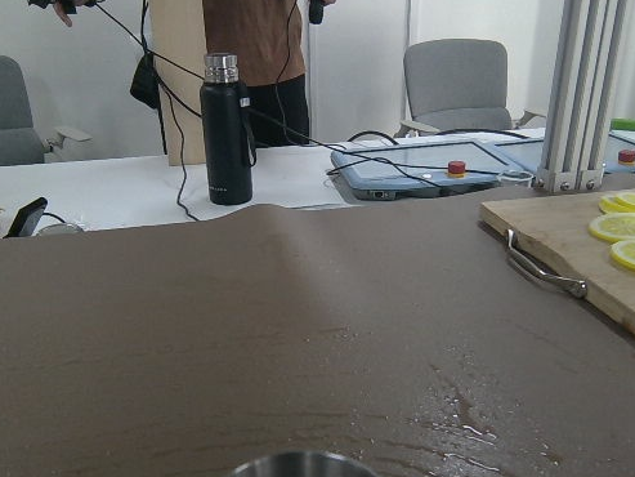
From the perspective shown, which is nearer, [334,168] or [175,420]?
[175,420]

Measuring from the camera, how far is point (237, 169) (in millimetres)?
951

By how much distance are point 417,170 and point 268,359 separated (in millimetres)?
685

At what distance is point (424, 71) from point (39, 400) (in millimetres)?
2027

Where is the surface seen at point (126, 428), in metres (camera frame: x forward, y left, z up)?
(0.324, 0.104, -0.104)

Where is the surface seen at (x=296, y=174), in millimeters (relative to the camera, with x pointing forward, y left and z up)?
(1116, 38, 118)

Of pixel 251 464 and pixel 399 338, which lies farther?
pixel 399 338

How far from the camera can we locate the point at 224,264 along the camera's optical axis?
515 mm

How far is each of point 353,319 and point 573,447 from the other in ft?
0.561

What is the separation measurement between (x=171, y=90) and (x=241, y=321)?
802 mm

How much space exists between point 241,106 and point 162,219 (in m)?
0.208

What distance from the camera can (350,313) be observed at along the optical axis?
432 mm

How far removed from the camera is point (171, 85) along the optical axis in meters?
1.121

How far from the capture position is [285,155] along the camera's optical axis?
4.074ft

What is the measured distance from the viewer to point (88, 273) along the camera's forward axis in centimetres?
50.4

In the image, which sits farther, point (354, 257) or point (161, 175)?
point (161, 175)

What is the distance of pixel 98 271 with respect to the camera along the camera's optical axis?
50.6 cm

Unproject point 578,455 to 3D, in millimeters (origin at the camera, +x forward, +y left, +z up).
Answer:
(297, -133, -110)

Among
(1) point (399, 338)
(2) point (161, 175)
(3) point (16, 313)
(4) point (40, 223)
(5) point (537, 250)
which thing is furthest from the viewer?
(2) point (161, 175)

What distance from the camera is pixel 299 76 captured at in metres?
1.556

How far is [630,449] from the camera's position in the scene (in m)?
0.301

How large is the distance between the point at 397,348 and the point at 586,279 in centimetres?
16.1

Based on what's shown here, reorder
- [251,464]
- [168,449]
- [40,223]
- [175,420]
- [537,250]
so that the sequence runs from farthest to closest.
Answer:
[40,223] > [537,250] > [175,420] > [168,449] > [251,464]
